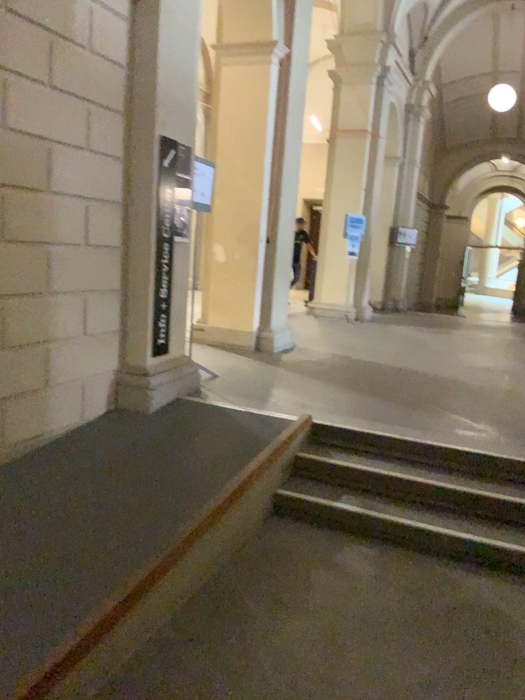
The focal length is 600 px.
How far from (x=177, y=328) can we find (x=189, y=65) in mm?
1847

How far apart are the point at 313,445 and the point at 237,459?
74 cm

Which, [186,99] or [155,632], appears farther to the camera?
[186,99]

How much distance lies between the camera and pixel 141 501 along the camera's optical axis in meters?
2.96

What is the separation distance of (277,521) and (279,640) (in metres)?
1.08

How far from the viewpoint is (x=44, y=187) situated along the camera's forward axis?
3.32m

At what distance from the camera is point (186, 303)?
465 centimetres

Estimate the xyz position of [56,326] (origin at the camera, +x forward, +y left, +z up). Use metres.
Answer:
(3.55, 1.22, 0.14)

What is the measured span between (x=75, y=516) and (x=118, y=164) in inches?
89.9

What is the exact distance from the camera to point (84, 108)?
3.54 metres

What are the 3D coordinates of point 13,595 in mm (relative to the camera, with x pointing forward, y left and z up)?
(2254, 932, -918)

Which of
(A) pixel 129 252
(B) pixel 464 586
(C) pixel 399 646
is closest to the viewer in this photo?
(C) pixel 399 646

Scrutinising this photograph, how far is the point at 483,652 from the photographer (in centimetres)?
245

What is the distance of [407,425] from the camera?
13.8 ft

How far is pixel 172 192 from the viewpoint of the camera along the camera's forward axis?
14.0 feet

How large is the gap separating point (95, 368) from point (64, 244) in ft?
2.83

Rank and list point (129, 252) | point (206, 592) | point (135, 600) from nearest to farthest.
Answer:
point (135, 600) → point (206, 592) → point (129, 252)

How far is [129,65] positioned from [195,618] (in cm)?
334

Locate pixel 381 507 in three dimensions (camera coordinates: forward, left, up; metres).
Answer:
(3.49, -0.69, -0.91)

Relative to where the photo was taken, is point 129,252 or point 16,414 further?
point 129,252

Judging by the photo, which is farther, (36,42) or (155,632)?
(36,42)

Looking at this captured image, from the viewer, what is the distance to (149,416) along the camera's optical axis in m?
4.07

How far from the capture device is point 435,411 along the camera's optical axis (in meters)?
4.55
